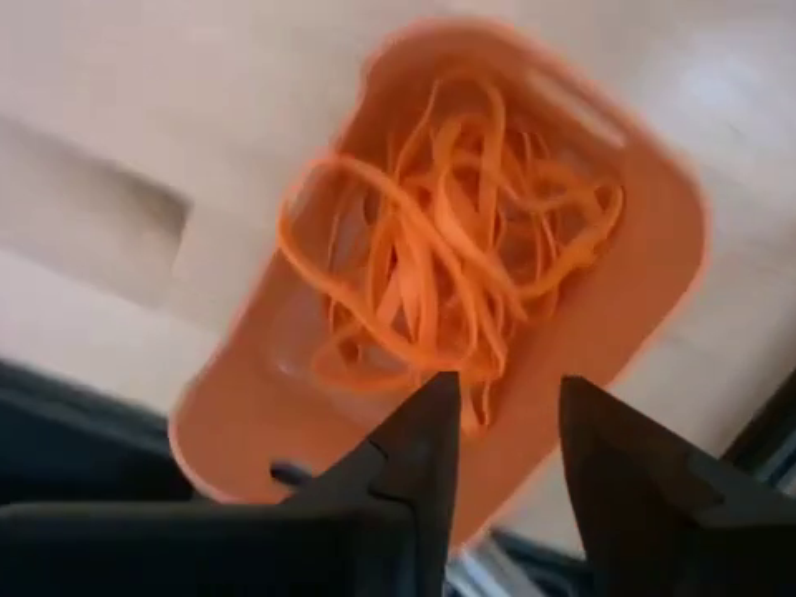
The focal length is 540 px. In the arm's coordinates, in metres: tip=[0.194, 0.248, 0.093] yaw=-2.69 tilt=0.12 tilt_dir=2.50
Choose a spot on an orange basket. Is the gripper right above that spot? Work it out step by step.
Orange basket: pixel (635, 315)
Going straight down, the gripper lands at: (487, 268)
Offset right in the image ≈ 0.042 m
Offset up in the image ≈ -0.007 m
Image right, in the arm's axes = (cos(yaw), sin(yaw)) = (cos(-2.69), sin(-2.69)) = (-0.900, -0.436)
Image up, in the arm's axes = (-sin(yaw), cos(yaw)) = (0.436, -0.900)
Move = offset right × image right + offset up × image up = 0.042 × (-0.900, -0.436) + (-0.007) × (0.436, -0.900) = (-0.041, -0.012) m
Target = tip + move = (0.194, 0.248) + (-0.041, -0.012) = (0.153, 0.236) m
Distance to move = √((-0.041)² + (-0.012)²) = 0.043 m
Lined up (within 0.02 m)? 0.043 ≥ 0.02, so no
